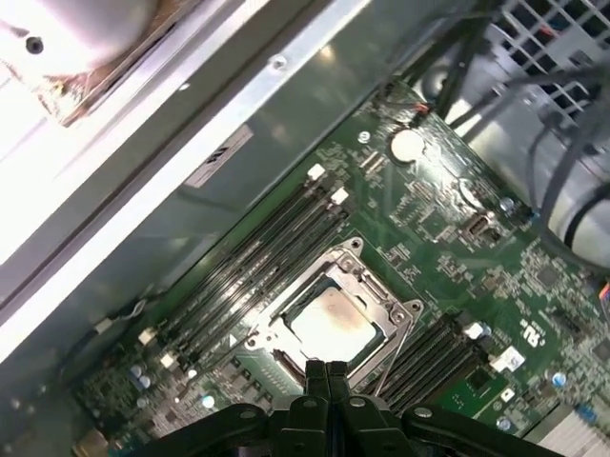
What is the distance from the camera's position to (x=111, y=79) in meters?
0.272

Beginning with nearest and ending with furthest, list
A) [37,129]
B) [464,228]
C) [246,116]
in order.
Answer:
[246,116]
[464,228]
[37,129]

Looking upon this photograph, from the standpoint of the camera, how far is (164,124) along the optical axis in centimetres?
9.9

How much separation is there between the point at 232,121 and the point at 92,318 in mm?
144

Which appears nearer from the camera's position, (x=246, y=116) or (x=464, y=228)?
(x=246, y=116)

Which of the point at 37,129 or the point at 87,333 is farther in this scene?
the point at 37,129

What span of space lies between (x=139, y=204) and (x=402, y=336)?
191 mm

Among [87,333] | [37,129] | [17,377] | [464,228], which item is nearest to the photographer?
[17,377]

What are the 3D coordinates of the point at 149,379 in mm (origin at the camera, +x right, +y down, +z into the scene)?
(-100, 96, 245)

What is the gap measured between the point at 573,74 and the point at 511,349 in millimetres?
169

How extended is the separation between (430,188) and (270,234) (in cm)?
10.7

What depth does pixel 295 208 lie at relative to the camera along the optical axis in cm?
24.5

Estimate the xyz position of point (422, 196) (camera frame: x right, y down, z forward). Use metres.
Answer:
(0.077, -0.023, 0.243)

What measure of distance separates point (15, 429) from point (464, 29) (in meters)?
0.346

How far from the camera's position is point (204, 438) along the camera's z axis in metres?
0.095

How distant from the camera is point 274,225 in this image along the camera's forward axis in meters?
0.246

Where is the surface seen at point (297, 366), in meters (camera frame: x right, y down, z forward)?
(-0.003, 0.085, 0.240)

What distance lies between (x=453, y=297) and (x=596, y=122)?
4.82 inches

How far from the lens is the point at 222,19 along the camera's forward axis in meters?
0.275

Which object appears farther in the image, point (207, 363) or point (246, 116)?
point (207, 363)

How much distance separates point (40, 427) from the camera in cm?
19.0

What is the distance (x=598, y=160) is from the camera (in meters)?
0.250

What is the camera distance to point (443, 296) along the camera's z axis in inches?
9.54
